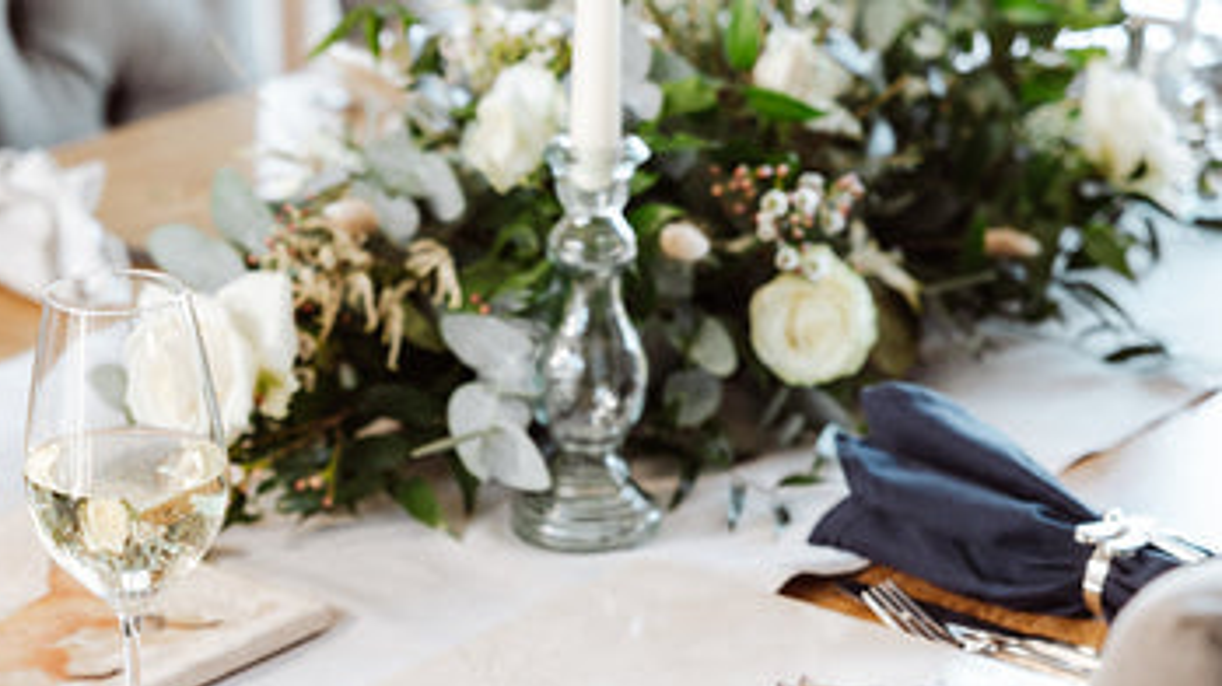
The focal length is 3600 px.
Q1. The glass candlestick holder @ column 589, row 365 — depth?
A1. 1.54 m

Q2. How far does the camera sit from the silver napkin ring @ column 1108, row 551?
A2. 1.47 m

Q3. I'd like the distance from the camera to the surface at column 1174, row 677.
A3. 1.05 m

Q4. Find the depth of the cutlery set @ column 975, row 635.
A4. 1.46 m

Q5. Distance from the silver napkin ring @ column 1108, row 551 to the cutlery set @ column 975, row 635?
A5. 0.07 m

